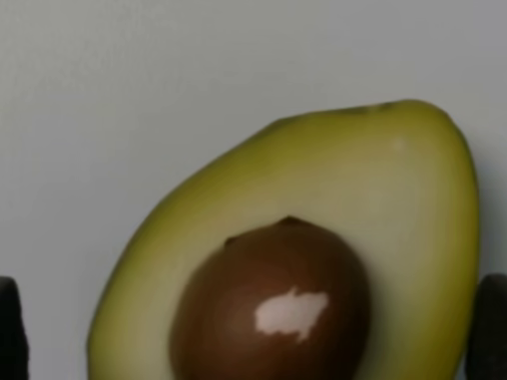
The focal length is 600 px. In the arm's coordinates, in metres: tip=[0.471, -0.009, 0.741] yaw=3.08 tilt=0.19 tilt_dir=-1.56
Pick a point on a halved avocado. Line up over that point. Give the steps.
Halved avocado: at (324, 229)
Going straight down, the gripper lands at: (244, 298)
Gap right in the image ~ 0.015 m
Gap up in the image ~ 0.015 m
Image right, in the arm's axes = (cos(yaw), sin(yaw)) = (cos(3.08), sin(3.08)) = (-0.998, 0.062)
Image up, in the arm's axes = (-sin(yaw), cos(yaw)) = (-0.062, -0.998)
Move = gap right * image right + gap up * image up = 0.015 * (-0.998, 0.062) + 0.015 * (-0.062, -0.998) = (-0.016, -0.014) m
New position = tip + move = (0.471, -0.009) + (-0.016, -0.014) = (0.455, -0.023) m
Length of the move = sqrt((-0.016)**2 + (-0.014)**2) = 0.021 m
Lined up before moving (within 0.02 m)? 0.021 >= 0.02, so no
